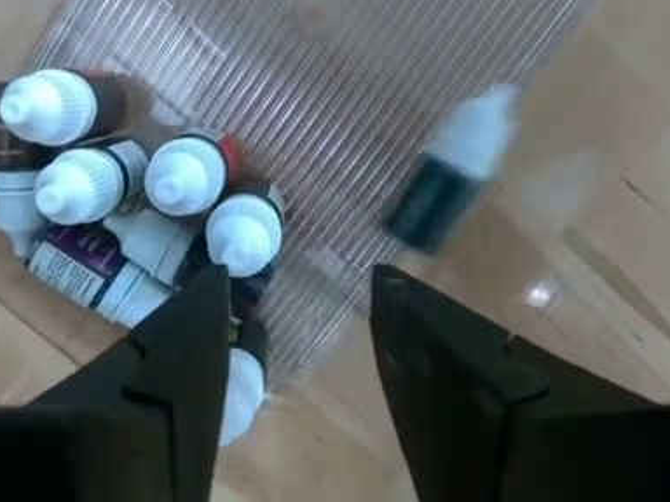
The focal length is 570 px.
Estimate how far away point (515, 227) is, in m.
0.164
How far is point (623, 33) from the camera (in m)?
0.153
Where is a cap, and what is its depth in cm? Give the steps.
Position in the image: (185, 176)
Endpoints: (147, 176), (225, 176)
Size in the image = 225 - 147 = 78 px
Real size ≈ 1.8 cm
Distance from the camera = focal length × real size / size in the image = 570 × 1.8 / 78 = 13.2 cm
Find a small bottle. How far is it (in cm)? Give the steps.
Position in the image: (61, 107)
Endpoints: (62, 70), (62, 145)
Size in the image = 145 - 70 = 75 px
Real size ≈ 1.8 cm
Distance from the camera = focal length × real size / size in the image = 570 × 1.8 / 75 = 13.7 cm
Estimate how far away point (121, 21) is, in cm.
16.1
